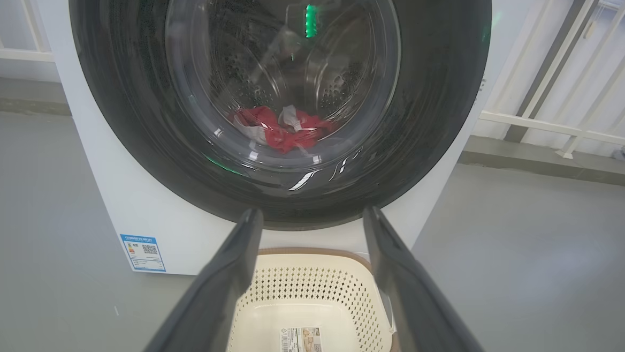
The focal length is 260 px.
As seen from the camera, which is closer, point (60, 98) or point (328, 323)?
point (328, 323)

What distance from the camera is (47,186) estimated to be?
785mm

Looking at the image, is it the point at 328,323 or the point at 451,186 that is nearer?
the point at 328,323

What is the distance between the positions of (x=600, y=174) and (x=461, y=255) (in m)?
1.311

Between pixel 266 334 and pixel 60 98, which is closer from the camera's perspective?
pixel 266 334

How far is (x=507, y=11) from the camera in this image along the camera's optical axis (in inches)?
12.89

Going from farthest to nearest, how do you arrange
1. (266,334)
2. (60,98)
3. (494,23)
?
(60,98) → (266,334) → (494,23)

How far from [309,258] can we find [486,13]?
47.1cm

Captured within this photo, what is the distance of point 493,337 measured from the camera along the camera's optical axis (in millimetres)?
568

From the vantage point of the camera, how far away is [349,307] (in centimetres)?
56.3

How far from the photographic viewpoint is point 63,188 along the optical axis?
0.785 meters

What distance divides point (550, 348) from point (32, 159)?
1.655m

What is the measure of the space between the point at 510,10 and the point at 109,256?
0.890 metres

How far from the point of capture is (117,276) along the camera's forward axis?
57.0 centimetres

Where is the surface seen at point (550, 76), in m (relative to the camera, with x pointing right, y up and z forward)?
(1.221, 0.513, 1.315)

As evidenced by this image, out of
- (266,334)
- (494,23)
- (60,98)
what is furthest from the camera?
(60,98)

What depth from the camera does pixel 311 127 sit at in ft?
1.592

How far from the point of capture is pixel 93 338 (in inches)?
18.02

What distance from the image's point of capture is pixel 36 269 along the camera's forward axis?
1.819 ft

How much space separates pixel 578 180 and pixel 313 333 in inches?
68.75

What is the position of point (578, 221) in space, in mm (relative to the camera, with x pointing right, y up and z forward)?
(1125, -189, 1046)

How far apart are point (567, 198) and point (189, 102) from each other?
5.365 feet

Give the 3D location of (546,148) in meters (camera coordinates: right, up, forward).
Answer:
(1.449, 0.171, 1.580)
